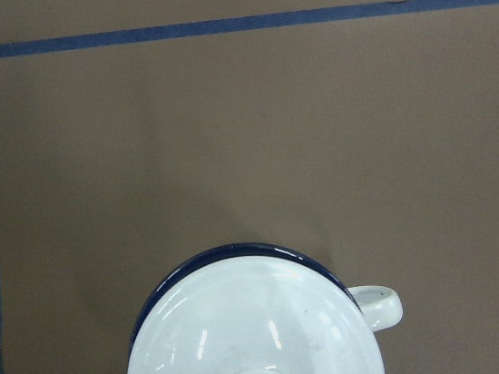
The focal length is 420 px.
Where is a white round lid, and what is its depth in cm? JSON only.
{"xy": [244, 317], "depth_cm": 17.7}
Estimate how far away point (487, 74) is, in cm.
29.3
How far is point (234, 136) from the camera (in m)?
0.297
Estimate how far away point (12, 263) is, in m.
0.298
